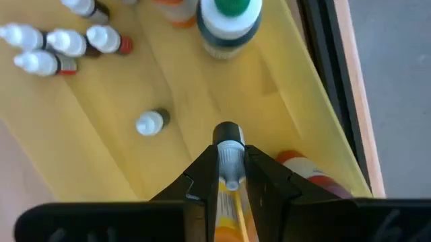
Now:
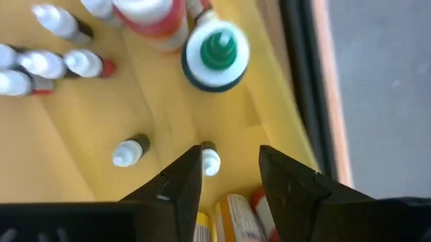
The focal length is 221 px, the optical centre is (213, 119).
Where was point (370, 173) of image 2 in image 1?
[397, 155]
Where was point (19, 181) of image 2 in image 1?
[54, 159]
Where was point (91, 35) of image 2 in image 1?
[108, 14]
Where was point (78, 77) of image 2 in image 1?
[99, 56]
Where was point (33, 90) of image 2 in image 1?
[59, 70]
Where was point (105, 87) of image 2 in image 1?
[124, 64]
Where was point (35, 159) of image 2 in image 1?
[65, 138]
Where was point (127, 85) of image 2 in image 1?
[145, 61]
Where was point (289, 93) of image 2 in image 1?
[306, 58]
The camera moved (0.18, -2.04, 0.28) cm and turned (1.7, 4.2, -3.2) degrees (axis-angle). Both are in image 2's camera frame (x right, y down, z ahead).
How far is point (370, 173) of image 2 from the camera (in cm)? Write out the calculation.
Match in image 1: (397, 155)
Lens distortion: small
With the camera's turn undone = (397, 155) rotated by (-1.7, -4.2, 3.2) degrees = (370, 169)
Disparity in y = 169 − 173 = -4 px, too small to triangulate
Depth by eye ≈ 113.3 cm
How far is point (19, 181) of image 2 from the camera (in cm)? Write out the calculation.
Match in image 1: (54, 159)
Lens distortion: small
With the camera's turn undone = (54, 159) rotated by (-1.7, -4.2, 3.2) degrees = (25, 158)
Disparity in y = 158 − 181 = -23 px
Pixels from centre = 158 − 119 = 39 px
Depth = (focal length × move down − pixels from centre × move ahead) / disparity = (221 × (-2.04) − 39 × 0.28) / (-23) = (-450.84 − 10.92) / (-23) = -461.76 / (-23) = 20.1 cm
